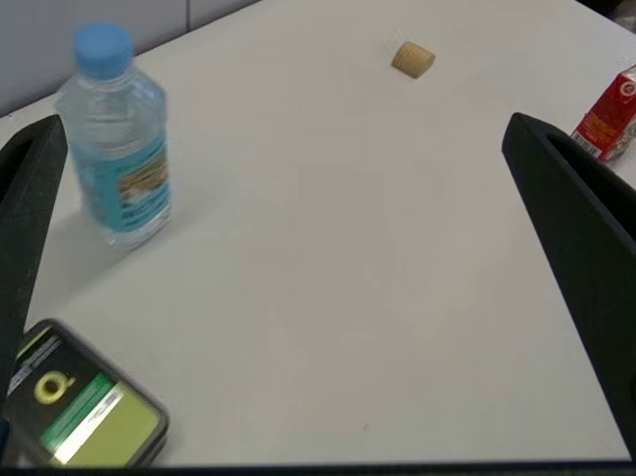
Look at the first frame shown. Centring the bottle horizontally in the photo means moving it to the right.
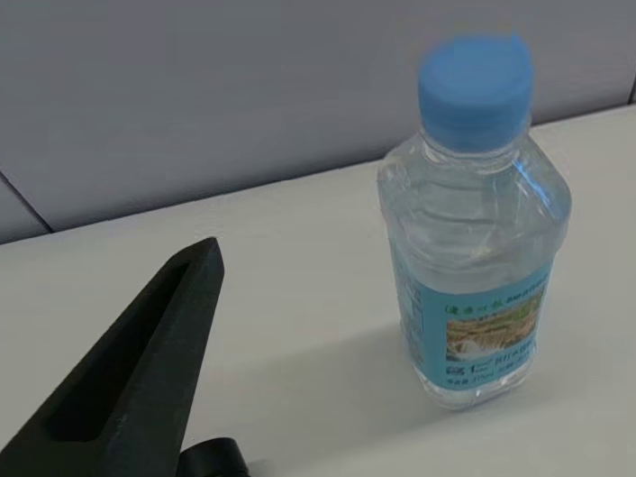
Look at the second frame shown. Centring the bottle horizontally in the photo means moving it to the left.
